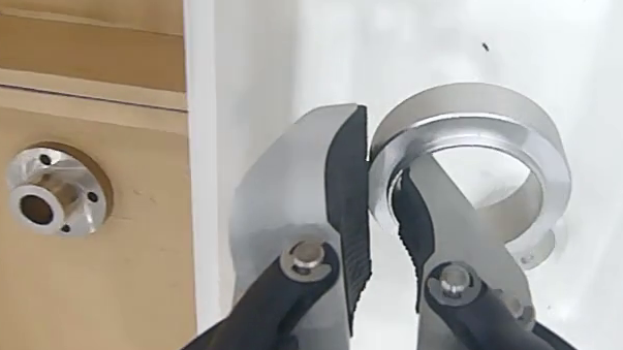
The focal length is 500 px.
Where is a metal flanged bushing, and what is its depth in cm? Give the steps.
Position in the image: (55, 184)
Edges: (57, 146), (57, 234)
Apparent size = 234 - 146 = 88 px
Physical size ≈ 4.8 cm
Distance = focal length * physical size / apparent size = 500 * 4.8 / 88 = 27.3 cm
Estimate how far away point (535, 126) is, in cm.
12.3
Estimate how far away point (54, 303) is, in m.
0.30
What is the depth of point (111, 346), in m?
0.32
